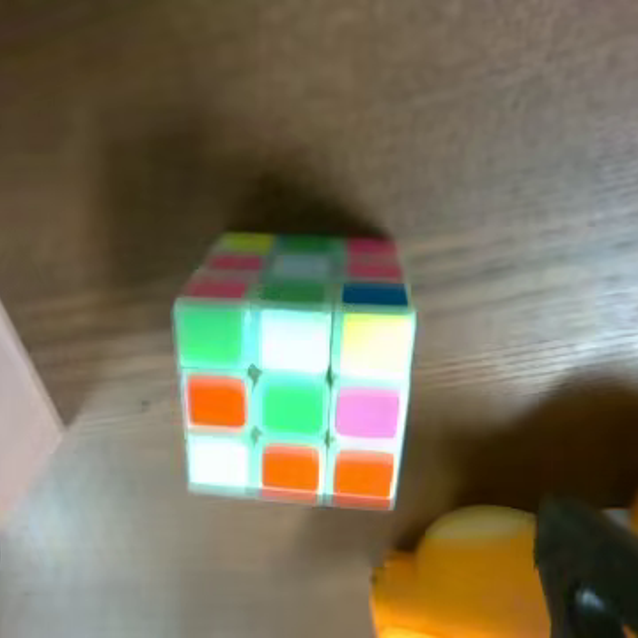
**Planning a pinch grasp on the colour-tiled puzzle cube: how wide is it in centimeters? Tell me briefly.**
5.6cm wide.

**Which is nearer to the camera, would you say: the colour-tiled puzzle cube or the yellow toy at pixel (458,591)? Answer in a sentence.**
It's the colour-tiled puzzle cube.

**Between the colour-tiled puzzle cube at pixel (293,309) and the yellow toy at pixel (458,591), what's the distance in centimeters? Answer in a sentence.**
That's roughly 11.1cm.

